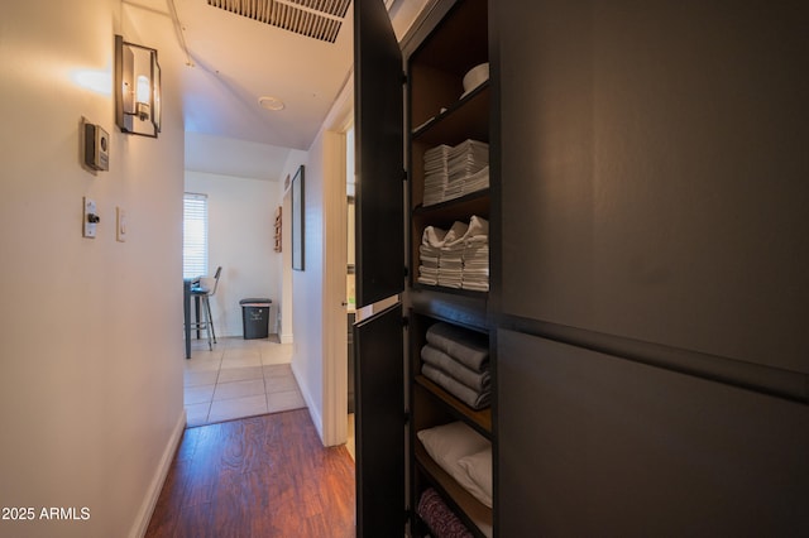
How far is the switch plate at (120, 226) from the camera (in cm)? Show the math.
Endpoints: (120, 207), (120, 242)
Real size: about 13.9 cm
Size in the image = 242 - 207 = 35 px
Focal length: about 310 px
Depth = focal length * real size / size in the image = 310 * 13.9 / 35 = 123.1 cm
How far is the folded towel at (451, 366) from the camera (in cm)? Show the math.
Endpoints: (420, 353), (489, 385)
Real size: about 25.2 cm
Size in the image = sqrt((489 - 420)^2 + (385 - 353)^2) = 76 px
Depth = focal length * real size / size in the image = 310 * 25.2 / 76 = 102.8 cm
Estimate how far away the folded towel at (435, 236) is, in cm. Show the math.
Endpoints: (422, 234), (444, 240)
Real size: about 8.2 cm
Size in the image = sqrt((444 - 422)^2 + (240 - 234)^2) = 23 px
Depth = focal length * real size / size in the image = 310 * 8.2 / 23 = 110.5 cm
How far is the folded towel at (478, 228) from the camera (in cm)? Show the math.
Endpoints: (466, 232), (488, 231)
Real size: about 6.7 cm
Size in the image = sqrt((488 - 466)^2 + (232 - 231)^2) = 22 px
Depth = focal length * real size / size in the image = 310 * 6.7 / 22 = 94.4 cm
